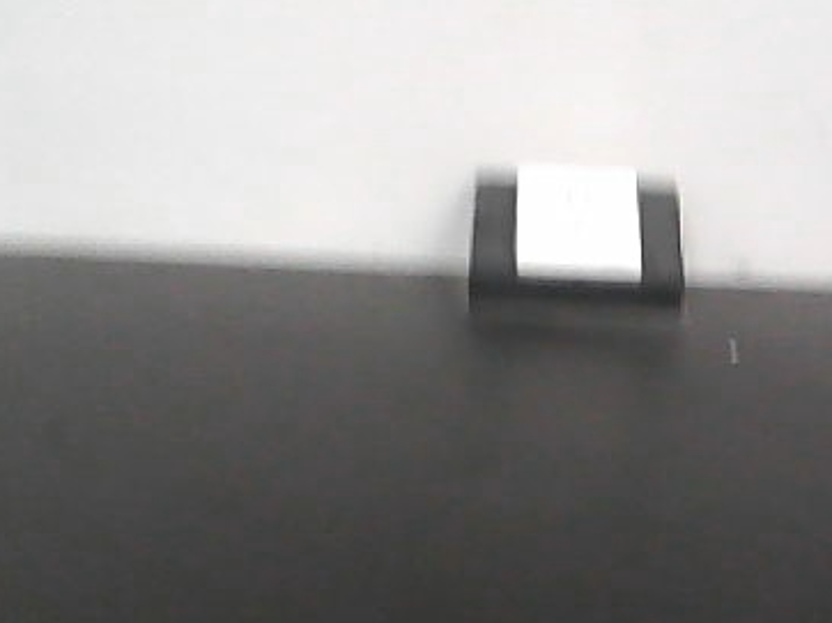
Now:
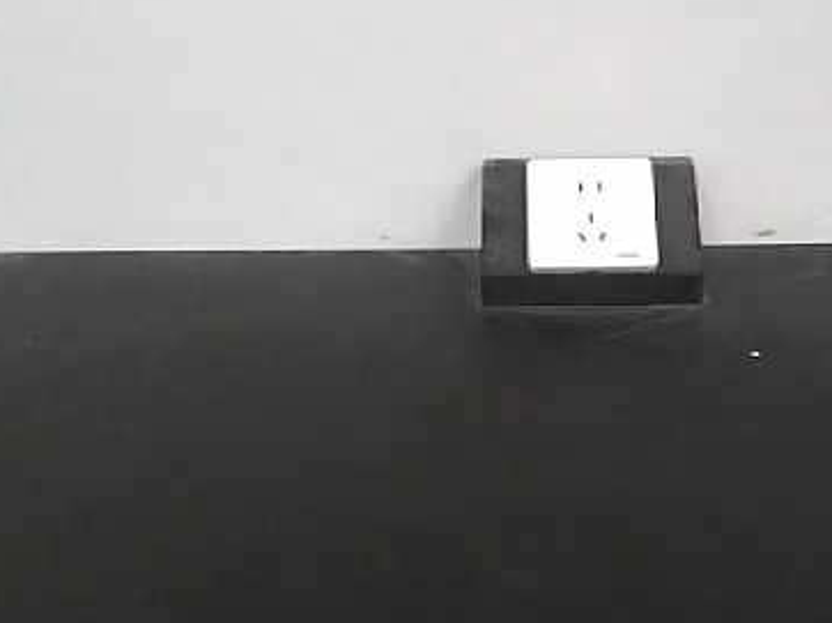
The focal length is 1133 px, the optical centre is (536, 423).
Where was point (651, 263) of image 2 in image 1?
[635, 276]
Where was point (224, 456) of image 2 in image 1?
[204, 393]
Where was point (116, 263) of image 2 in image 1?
[112, 259]
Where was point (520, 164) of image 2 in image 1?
[512, 180]
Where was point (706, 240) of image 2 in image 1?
[688, 260]
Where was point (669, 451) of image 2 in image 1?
[649, 410]
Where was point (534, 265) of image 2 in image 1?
[521, 272]
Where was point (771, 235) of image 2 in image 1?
[749, 264]
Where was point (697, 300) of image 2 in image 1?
[678, 311]
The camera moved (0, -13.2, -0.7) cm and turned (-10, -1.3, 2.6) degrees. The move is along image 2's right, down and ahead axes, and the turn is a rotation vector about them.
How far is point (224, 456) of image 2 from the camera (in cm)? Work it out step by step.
Match in image 1: (204, 393)
Lens distortion: small
Corrected for the turn = (204, 393) rotated by (10, 1.3, -2.6) degrees = (220, 208)
Parallax in y = 208 - 456 = -248 px
Pixels from centre = 208 - 423 = -215 px
Depth = (focal length · move down - pixels from centre · move ahead) / parallax = (1133 · (-13.2) - (-215) · (-0.7)) / (-248) = (-14955.6 - 150.5) / (-248) = -15106.1 / (-248) = 60.9 cm
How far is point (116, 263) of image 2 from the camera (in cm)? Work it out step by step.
Match in image 1: (112, 259)
Lens distortion: small
Corrected for the turn = (112, 259) rotated by (10, 1.3, -2.6) degrees = (113, 72)
Parallax in y = 72 - 263 = -191 px
Pixels from centre = 72 - 423 = -351 px
Depth = (focal length · move down - pixels from centre · move ahead) / parallax = (1133 · (-13.2) - (-351) · (-0.7)) / (-191) = (-14955.6 - 245.7) / (-191) = -15201.3 / (-191) = 79.6 cm
